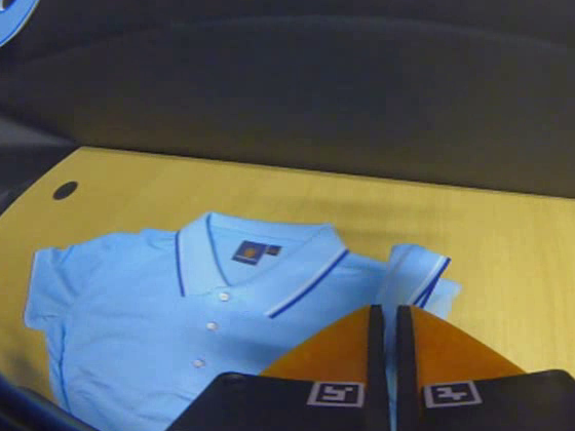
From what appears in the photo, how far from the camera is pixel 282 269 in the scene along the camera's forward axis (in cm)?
28.1

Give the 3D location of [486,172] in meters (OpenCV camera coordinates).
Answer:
(0.218, -0.053, 0.293)

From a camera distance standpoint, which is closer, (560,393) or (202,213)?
(560,393)

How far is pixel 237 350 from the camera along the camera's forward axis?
229 millimetres

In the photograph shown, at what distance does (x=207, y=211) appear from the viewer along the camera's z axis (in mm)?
369

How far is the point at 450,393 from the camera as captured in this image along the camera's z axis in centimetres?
6.1

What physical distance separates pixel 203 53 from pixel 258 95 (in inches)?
3.38

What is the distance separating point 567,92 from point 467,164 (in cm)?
14.8

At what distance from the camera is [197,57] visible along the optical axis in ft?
0.92

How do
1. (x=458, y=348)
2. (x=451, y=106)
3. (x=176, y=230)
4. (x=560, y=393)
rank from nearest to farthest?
(x=560, y=393) → (x=458, y=348) → (x=451, y=106) → (x=176, y=230)

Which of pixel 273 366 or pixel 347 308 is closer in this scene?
pixel 273 366

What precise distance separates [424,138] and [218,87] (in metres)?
0.24

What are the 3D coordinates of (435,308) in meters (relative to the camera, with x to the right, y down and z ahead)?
(0.116, 0.090, 0.224)

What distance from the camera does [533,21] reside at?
4.92 inches

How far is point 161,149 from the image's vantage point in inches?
18.93

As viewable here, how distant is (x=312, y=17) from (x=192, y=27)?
131 millimetres

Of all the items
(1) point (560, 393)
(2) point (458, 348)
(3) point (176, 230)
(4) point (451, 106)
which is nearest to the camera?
(1) point (560, 393)

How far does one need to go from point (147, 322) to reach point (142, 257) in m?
0.09

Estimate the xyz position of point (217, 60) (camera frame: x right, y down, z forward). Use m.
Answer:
(-0.088, -0.175, 0.277)

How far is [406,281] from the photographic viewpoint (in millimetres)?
155

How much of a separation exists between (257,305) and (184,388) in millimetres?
120

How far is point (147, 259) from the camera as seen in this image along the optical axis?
317mm

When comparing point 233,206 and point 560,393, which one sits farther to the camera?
point 233,206
